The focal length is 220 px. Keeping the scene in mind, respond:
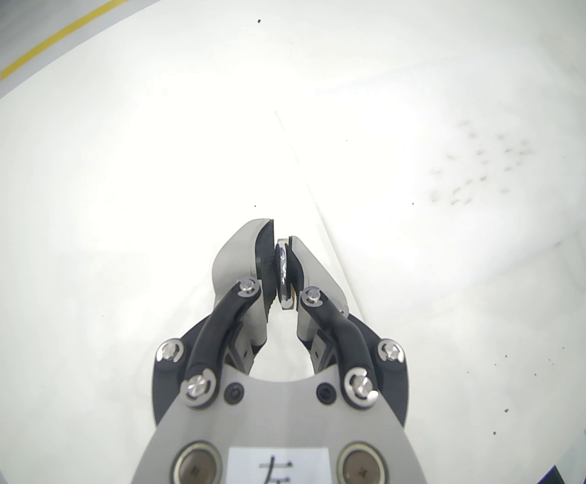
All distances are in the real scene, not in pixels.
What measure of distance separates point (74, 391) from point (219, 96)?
0.268m

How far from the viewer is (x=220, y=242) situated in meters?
0.171

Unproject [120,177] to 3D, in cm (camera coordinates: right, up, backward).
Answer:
(-13.7, 5.4, -17.7)

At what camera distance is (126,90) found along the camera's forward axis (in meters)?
0.188

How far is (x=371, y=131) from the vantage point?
18.5cm

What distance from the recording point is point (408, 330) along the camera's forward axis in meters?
0.164

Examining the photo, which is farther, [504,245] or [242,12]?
[242,12]

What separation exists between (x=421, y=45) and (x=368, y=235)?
0.668 feet

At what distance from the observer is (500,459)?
0.151 meters

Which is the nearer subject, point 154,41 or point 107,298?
point 107,298

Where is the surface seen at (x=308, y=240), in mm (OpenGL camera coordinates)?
(19, 1, -171)

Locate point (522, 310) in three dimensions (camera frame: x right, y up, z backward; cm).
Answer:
(19.8, -5.7, -16.7)

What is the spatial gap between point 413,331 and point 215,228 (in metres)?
0.173

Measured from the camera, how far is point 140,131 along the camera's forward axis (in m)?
0.183

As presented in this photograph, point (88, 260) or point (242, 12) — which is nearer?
point (88, 260)

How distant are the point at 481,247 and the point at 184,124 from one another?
0.270 metres

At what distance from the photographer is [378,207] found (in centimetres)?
17.6

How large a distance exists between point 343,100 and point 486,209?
0.155 m

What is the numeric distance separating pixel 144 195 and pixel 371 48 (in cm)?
24.8

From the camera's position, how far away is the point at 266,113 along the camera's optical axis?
18.6 cm

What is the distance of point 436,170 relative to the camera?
180mm
